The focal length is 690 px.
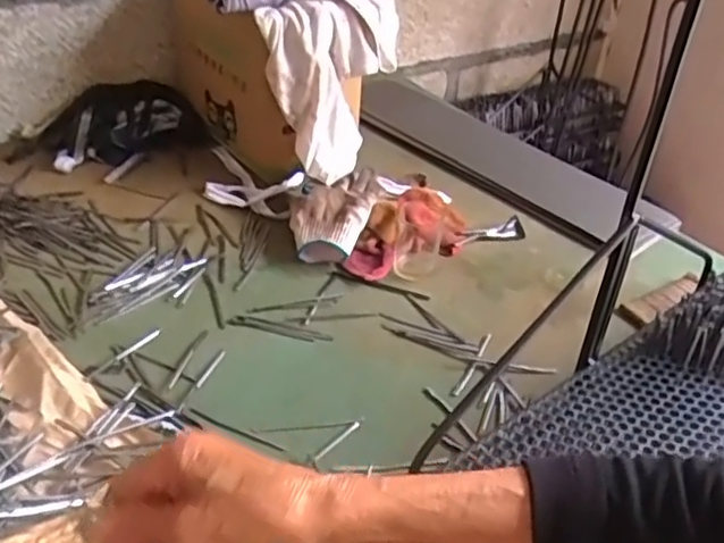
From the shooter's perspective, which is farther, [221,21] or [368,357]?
[221,21]

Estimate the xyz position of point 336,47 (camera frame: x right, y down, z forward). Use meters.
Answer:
(-0.034, -0.297, 0.918)

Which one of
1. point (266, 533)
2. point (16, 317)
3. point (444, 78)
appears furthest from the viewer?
point (444, 78)

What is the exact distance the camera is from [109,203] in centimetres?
95.5

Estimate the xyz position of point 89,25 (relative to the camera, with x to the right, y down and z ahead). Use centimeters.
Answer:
(-42.3, -38.0, 107.2)

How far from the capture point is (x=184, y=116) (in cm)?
110.7

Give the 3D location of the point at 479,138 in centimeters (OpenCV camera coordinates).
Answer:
(19.6, -22.2, 115.4)

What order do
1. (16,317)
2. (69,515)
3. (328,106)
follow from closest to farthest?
(69,515) → (16,317) → (328,106)

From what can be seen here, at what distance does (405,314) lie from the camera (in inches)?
31.02

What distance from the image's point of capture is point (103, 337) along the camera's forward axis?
29.02 inches

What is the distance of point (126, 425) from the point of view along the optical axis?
63.7cm

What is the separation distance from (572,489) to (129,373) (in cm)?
48.5

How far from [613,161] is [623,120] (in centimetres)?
11.8

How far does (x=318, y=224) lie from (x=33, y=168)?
1.510 ft

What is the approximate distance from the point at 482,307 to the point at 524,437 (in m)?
0.282

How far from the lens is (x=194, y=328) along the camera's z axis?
30.07 inches

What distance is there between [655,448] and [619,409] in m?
0.043

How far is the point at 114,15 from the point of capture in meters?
1.061

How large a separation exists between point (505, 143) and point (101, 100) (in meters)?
0.653

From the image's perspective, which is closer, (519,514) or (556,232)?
(519,514)

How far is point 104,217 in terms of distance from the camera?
93.7cm

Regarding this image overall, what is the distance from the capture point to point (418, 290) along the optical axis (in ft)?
2.682

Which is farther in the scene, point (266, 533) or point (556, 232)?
point (556, 232)
